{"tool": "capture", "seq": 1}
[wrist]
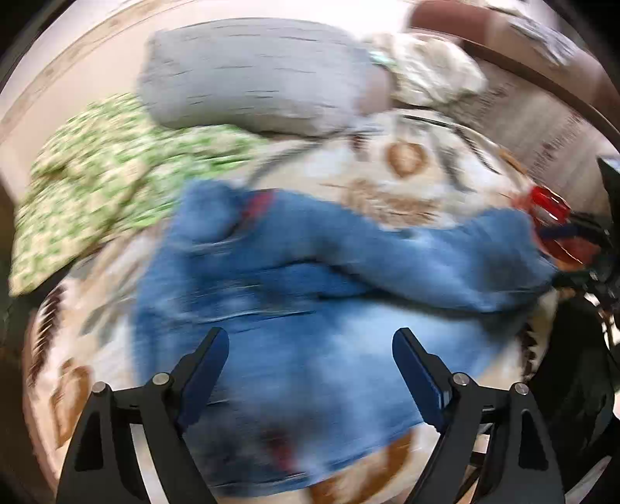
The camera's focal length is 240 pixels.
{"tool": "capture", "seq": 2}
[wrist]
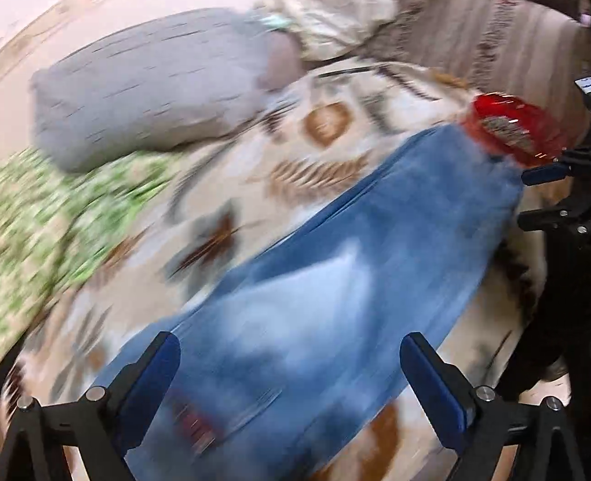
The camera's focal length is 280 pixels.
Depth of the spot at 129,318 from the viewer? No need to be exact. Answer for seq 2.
12in
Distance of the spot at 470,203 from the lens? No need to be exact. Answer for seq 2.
12in
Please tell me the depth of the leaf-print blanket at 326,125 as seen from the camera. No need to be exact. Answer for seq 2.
20in
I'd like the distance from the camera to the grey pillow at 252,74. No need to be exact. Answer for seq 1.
14in
